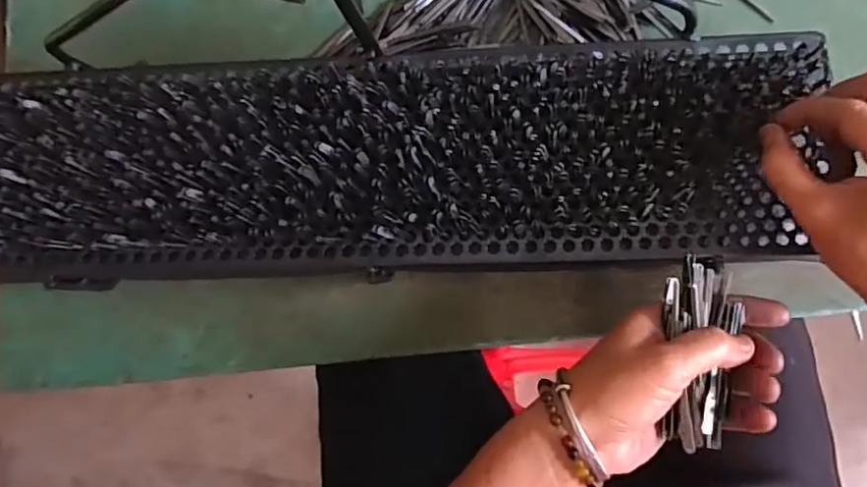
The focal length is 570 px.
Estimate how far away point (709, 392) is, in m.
0.30
